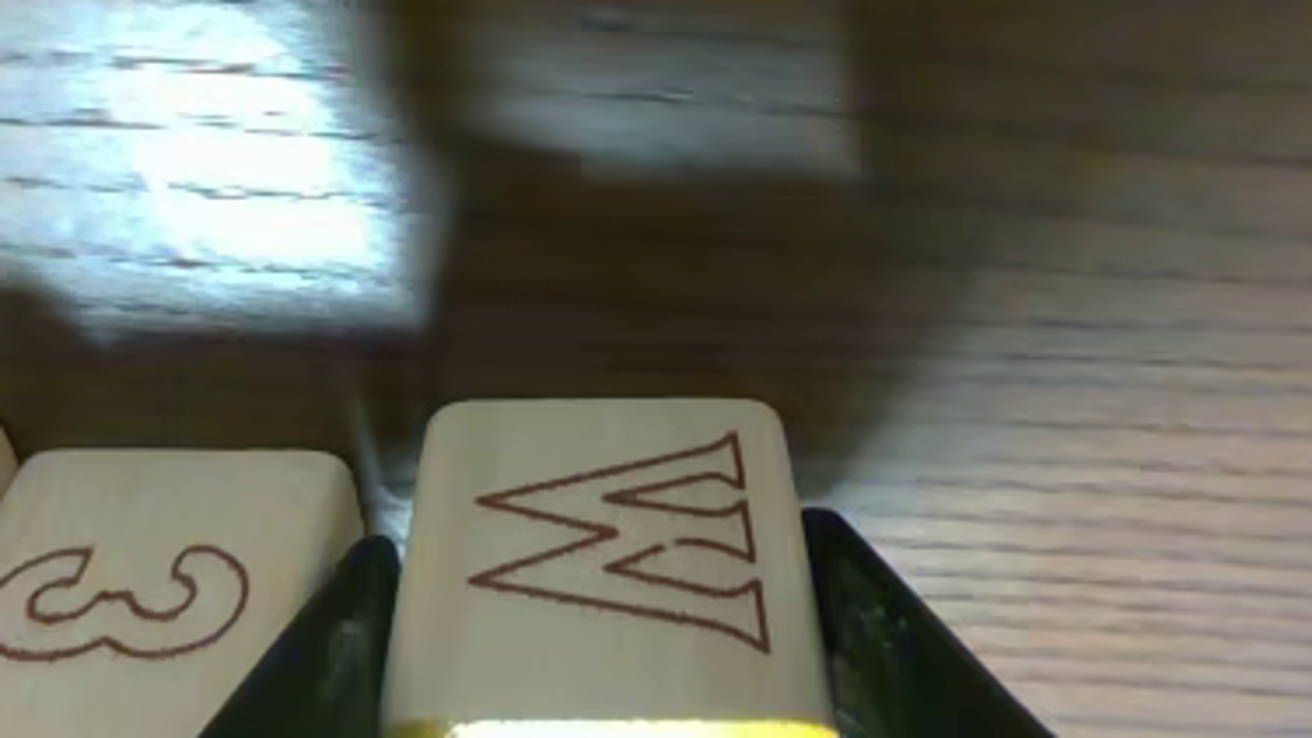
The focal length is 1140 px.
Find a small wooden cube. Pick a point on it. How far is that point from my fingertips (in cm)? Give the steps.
Where the fingertips would meet: pixel (567, 624), depth ≈ 9.5 cm
Small wooden cube: pixel (607, 680), depth ≈ 7.5 cm
Forward = object depth - fingertip depth = 7.5 - 9.5 = -2.0 cm
Right of the fingertips ≈ 0.3 cm
Down from the fingertips ≈ -0.4 cm
Straight-line distance = √(forward² + right² + down²) = √((-2.0)² + 0.3² + (-0.4)²) = 2.1 cm
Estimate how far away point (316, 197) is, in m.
0.086
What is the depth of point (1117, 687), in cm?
11.6
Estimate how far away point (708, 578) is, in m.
0.081
